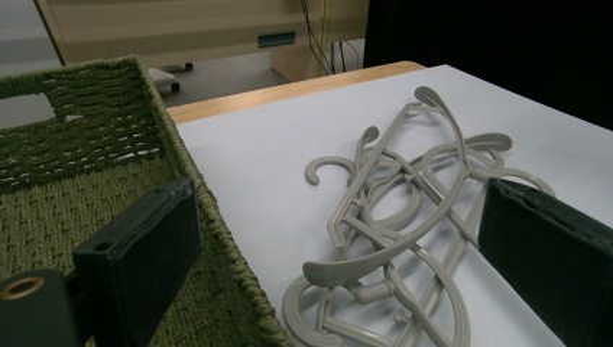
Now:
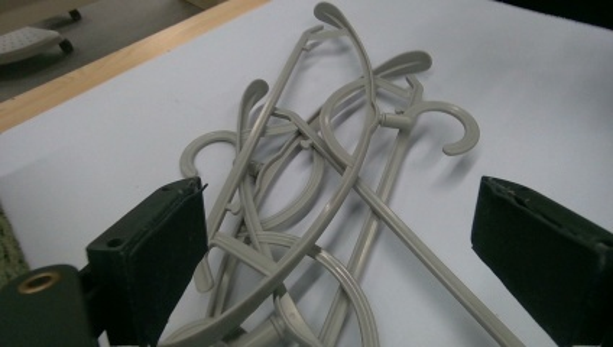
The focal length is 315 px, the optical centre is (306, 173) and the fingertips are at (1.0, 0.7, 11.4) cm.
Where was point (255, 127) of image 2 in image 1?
[370, 158]
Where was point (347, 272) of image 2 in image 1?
[442, 267]
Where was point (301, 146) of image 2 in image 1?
[404, 179]
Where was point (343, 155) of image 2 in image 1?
[441, 189]
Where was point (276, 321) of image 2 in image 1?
[389, 283]
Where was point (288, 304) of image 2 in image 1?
[397, 276]
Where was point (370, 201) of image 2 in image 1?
[461, 226]
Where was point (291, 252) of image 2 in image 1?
[398, 241]
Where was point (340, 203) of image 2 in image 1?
[437, 221]
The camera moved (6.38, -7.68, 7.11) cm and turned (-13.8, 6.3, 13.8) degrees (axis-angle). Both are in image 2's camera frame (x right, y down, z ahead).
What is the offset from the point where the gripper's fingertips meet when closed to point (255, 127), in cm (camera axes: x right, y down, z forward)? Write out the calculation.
Match in image 1: (370, 158)
Lens distortion: small
Without the rotation = (370, 158) rotated by (13.8, -6.3, -13.8) degrees = (322, 70)
Shift in x = 322 − 255 = 67 px
Pixels from centre = 322 − 306 = 16 px
Depth = (focal length × move right − pixels from centre × move ahead) ÷ shift = (315 × 6.38 − 16 × 7.11) ÷ 67 = (2009.7 − 113.76) ÷ 67 = 1895.94 ÷ 67 = 28.3 cm
Right of the camera = (x − centre x) × depth ÷ focal length = (255 − 306) × 28.3 ÷ 315 = -4.6 cm
Down from the camera = (y − centre y) × depth ÷ focal length = (127 − 173) × 28.3 ÷ 315 = -4.1 cm
From the fingertips = (right, down, depth) − fingertips = (-4.6, -4.1, 28.3) − (1.0, 0.7, 11.4) = (-5.6, -4.8, 16.9) cm
Would closing now pinch that exact spot? no
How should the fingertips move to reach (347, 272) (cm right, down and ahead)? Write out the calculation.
Match in image 1: (442, 267)
Lens distortion: small
Without the rotation = (442, 267) rotated by (13.8, -6.3, -13.8) degrees = (408, 159)
Shift in y = 159 − 272 = -113 px
Pixels from centre = 159 − 173 = -14 px
Depth = (focal length × move down − pixels from centre × move ahead) ÷ shift = (315 × (-7.68) − (-14) × 7.11) ÷ (-113) = (-2419.2 − (-99.54)) ÷ (-113) = -2319.66 ÷ (-113) = 20.5 cm
Right of the camera = (x − centre x) × depth ÷ focal length = (347 − 306) × 20.5 ÷ 315 = 2.7 cm
Down from the camera = (y − centre y) × depth ÷ focal length = (272 − 173) × 20.5 ÷ 315 = 6.4 cm
From the fingertips = (right, down, depth) − fingertips = (2.7, 6.4, 20.5) − (1.0, 0.7, 11.4) = (1.7, 5.7, 9.1) cm
Would closing now pinch that exact spot? no
